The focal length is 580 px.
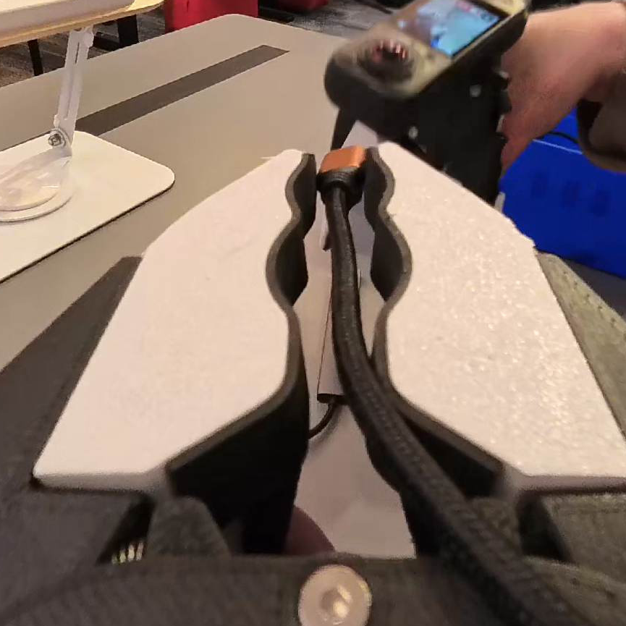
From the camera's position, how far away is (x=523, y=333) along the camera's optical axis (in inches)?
3.16

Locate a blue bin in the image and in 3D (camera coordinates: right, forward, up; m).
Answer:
(584, 213), at (0.216, 0.443, 0.082)

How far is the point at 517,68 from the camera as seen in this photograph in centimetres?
27.3

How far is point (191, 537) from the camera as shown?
0.206ft

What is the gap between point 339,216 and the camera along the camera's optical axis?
117mm

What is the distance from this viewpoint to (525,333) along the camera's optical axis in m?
0.08

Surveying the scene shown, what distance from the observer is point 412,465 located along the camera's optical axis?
0.07 m

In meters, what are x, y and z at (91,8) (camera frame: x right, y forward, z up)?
(-0.167, 0.414, 0.234)

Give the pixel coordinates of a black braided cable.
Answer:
(347, 265)

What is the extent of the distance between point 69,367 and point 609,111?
31.5 cm

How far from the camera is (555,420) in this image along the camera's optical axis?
7.1 cm

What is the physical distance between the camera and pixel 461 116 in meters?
0.27

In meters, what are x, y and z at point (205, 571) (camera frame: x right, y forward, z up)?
(-0.009, 0.057, -0.021)

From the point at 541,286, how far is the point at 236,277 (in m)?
0.05

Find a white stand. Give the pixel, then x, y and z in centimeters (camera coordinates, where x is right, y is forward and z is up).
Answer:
(5, 202), at (-25.1, 48.3, 9.7)
